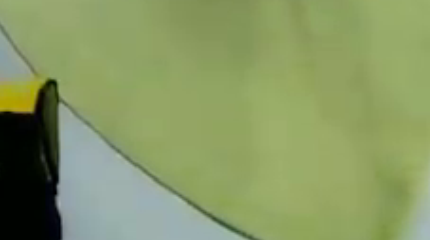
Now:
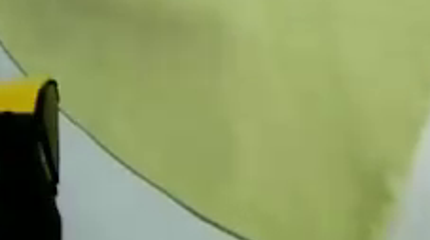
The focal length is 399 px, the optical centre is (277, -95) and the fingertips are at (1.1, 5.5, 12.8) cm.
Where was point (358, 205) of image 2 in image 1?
[374, 209]
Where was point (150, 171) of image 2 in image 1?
[162, 170]
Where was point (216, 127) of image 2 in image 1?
[233, 128]
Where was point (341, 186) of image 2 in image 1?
[358, 189]
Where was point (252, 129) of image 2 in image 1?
[269, 130]
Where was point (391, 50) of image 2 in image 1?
[410, 55]
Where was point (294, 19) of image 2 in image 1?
[313, 24]
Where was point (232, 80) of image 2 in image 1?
[250, 81]
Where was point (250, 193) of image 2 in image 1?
[264, 195]
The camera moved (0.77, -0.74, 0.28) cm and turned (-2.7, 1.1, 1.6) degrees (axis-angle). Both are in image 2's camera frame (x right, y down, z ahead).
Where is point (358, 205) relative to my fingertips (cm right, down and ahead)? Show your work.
In image 1: (374, 209)
Lens distortion: large, but it has little effect on this depth
Without the rotation = (374, 209) rotated by (2.7, -1.1, -1.6) degrees = (371, 176)
Parallax in y = 176 - 205 = -29 px
Pixels from centre = 176 - (-95) = 271 px
Depth = (focal length × move down - pixels from centre × move ahead) / parallax = (399 × (-0.74) - 271 × 0.28) / (-29) = (-295.26 - 75.88) / (-29) = -371.14 / (-29) = 12.8 cm
Right of the camera ≈ 3.3 cm
Down from the camera ≈ 12.5 cm
Offset = (right, down, depth) - fingertips = (3.3, 12.5, 12.8) - (1.1, 5.5, 12.8) = (2.2, 7.0, 0.0) cm
Would the fingertips close on that exact spot? no
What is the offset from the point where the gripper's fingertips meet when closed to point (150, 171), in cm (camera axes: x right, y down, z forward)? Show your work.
In image 1: (162, 170)
Lens distortion: too large to triangulate
Estimated depth ≈ 15.2 cm
Right of the camera ≈ -6.0 cm
Down from the camera ≈ 12.7 cm
Offset = (right, down, depth) - fingertips = (-6.0, 12.7, 15.2) - (1.1, 5.5, 12.8) = (-7.1, 7.2, 2.4) cm
Would the fingertips close on that exact spot? no
